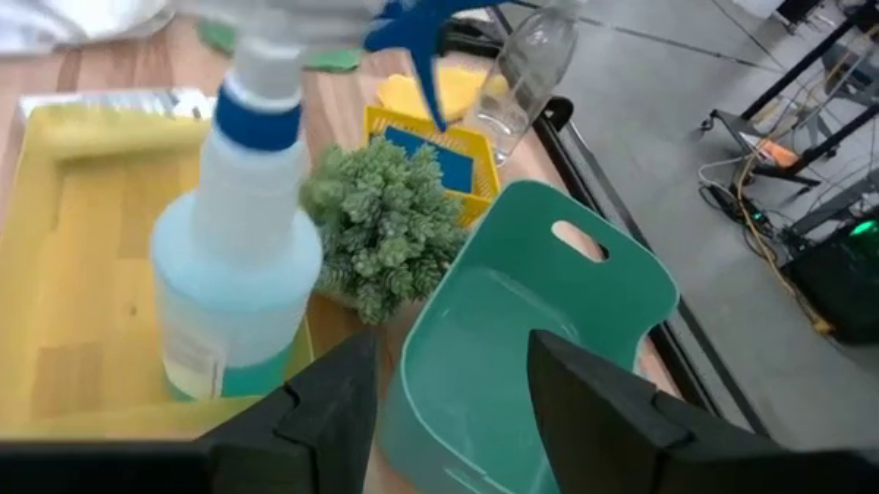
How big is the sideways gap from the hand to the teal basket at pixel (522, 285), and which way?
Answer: right: 10.7 cm
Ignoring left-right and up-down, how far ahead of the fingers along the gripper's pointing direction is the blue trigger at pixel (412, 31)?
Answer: 9.5 cm
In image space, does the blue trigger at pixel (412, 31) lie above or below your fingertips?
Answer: above
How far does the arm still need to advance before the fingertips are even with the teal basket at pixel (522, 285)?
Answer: 38.1 cm
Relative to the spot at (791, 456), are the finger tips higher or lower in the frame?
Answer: higher
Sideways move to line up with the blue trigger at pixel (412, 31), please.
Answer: left: 1.1 cm
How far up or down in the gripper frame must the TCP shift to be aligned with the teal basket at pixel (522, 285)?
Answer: down: 14.4 cm
